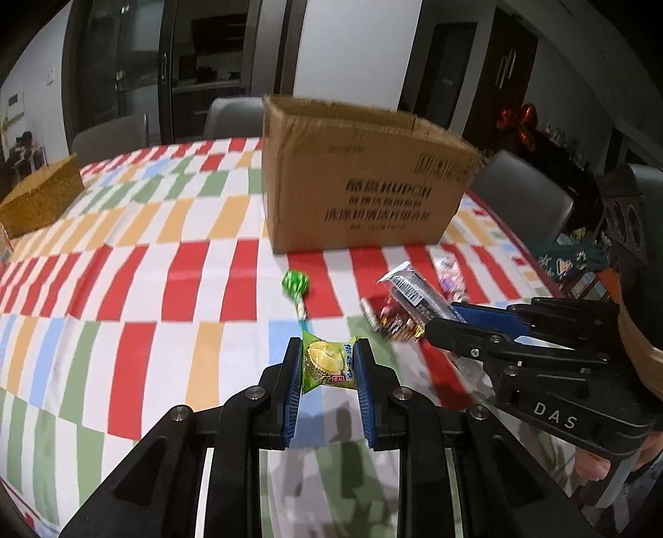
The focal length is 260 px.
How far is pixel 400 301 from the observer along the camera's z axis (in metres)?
0.161

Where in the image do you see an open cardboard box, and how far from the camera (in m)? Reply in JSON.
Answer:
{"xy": [360, 182], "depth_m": 0.231}

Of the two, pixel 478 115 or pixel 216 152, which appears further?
pixel 478 115

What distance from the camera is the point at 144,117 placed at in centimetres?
48.9

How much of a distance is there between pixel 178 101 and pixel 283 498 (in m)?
3.722

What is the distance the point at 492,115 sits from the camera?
1.771 m

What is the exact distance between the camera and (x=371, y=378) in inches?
3.37

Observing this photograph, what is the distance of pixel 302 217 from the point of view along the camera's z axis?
0.247 meters

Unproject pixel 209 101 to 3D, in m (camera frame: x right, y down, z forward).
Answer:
(-1.492, -2.268, 2.342)

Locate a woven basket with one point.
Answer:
(39, 198)

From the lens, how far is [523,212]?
64.5 centimetres

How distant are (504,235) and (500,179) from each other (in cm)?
46.3

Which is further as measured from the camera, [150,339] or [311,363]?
[150,339]

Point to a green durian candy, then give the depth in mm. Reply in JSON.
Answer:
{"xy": [327, 363], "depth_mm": 109}

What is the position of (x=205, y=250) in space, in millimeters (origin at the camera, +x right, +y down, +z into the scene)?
(-142, -36, 270)

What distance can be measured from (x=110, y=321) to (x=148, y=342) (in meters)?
0.060

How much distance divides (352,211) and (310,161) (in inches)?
2.97

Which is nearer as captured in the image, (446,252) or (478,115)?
(446,252)

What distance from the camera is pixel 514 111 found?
164.5 centimetres

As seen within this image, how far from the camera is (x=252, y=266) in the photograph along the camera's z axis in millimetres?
263
